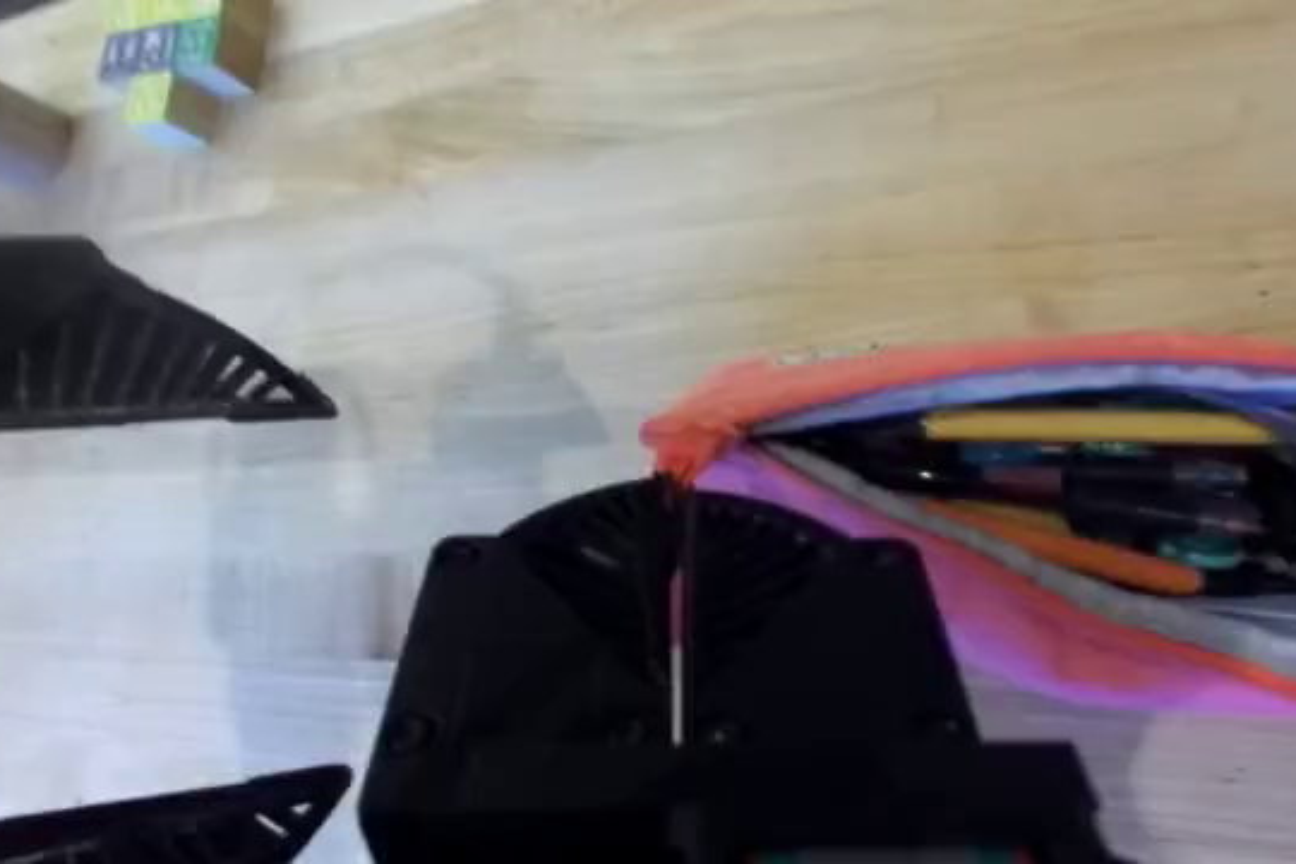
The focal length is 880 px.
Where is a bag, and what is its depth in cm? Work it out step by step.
Pixel: (1098, 644)
Endpoints: (1029, 688), (1040, 342)
Apparent span = sqrt((1040 - 1029)^2 + (688 - 342)^2) = 346 px
Real span: about 9.1 cm
Depth = focal length * real span / apparent span = 880 * 9.1 / 346 = 23.1 cm
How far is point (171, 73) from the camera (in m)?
0.468
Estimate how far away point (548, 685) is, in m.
0.121
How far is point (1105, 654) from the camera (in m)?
0.223
